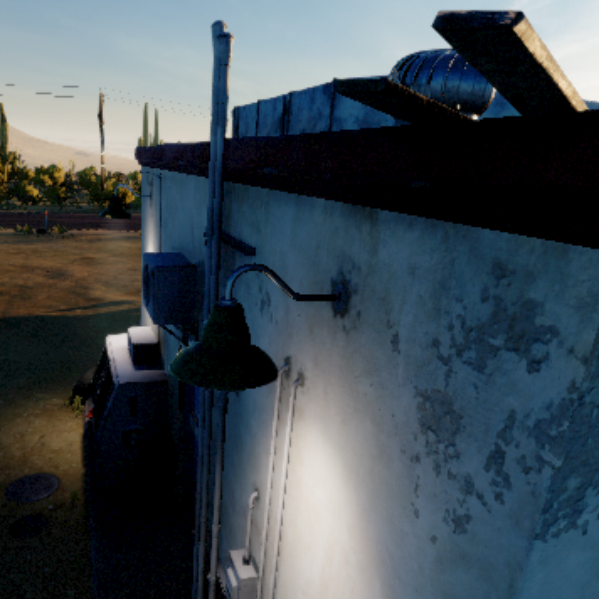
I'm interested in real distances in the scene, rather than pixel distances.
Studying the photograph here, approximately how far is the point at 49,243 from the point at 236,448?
25.0 meters

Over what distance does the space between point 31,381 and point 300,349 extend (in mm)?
9330

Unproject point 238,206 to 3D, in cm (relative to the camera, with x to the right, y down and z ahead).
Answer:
(-44, -62, 378)

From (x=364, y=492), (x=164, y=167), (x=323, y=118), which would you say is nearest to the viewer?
(x=364, y=492)

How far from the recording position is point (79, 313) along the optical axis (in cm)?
1516

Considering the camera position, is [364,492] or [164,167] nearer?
[364,492]

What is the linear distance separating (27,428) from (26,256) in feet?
53.8

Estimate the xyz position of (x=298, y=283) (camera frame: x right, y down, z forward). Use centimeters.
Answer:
(-1, -7, 279)

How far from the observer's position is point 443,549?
168 centimetres

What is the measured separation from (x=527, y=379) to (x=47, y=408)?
9.27 m

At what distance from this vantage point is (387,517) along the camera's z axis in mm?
1980

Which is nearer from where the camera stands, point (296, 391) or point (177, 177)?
point (296, 391)

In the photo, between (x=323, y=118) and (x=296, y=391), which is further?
(x=323, y=118)

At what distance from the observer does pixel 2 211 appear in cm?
3630

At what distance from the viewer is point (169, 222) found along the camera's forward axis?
643 cm

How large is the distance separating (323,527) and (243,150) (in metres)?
2.21

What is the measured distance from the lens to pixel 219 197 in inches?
151

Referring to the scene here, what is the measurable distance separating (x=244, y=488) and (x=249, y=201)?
197cm

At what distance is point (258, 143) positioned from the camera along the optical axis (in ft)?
10.2

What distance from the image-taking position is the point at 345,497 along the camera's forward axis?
2.29m

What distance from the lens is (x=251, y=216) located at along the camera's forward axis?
3.51 meters

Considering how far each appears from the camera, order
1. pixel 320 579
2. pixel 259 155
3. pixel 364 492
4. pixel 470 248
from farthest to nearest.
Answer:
pixel 259 155, pixel 320 579, pixel 364 492, pixel 470 248

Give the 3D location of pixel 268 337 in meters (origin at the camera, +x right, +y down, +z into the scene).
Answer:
(-0.19, 0.24, 3.21)
